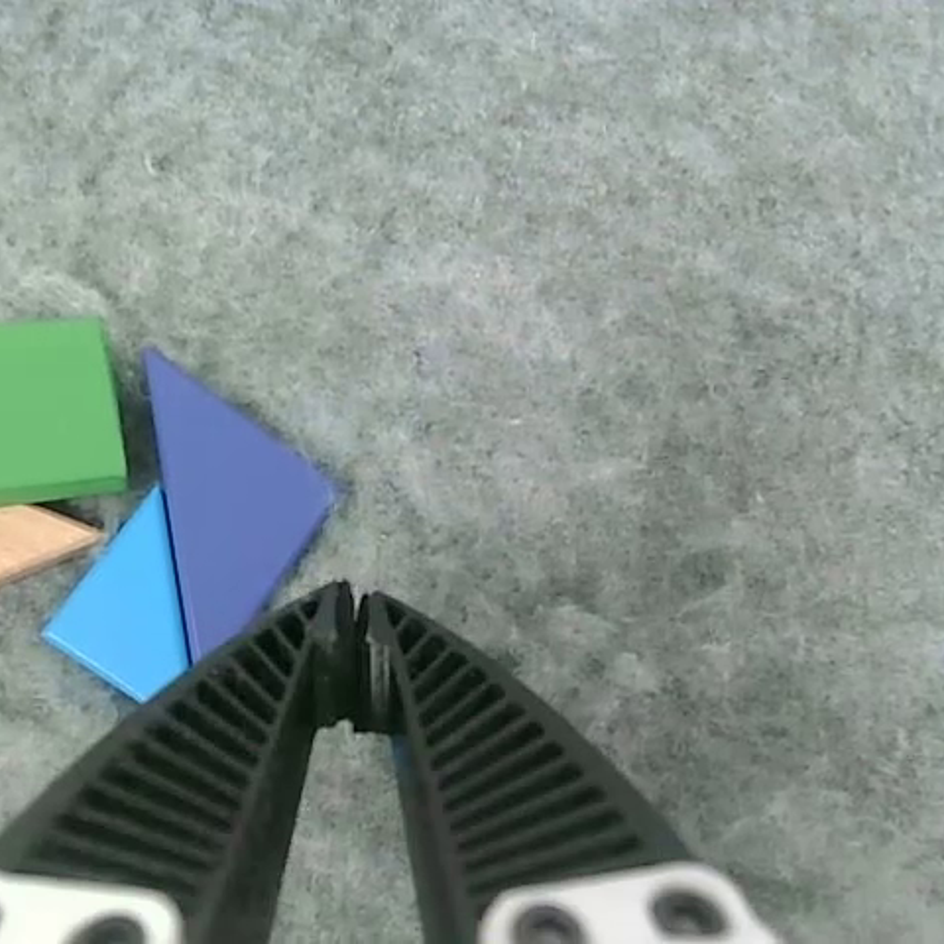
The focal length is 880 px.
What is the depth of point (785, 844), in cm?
17.9
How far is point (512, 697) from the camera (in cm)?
10.3
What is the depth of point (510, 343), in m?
0.20
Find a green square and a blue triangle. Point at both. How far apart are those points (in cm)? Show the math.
Green square: pixel (12, 402), depth ≈ 16.3 cm
Blue triangle: pixel (248, 502), depth ≈ 17.0 cm
Offset across the image ≈ 4.5 cm
Depth offset = 17.0 − 16.3 = 0.7 cm
Straight-line distance = √(offset across the image² + depth offset²) = √(4.5² + 0.7²) = 4.6 cm
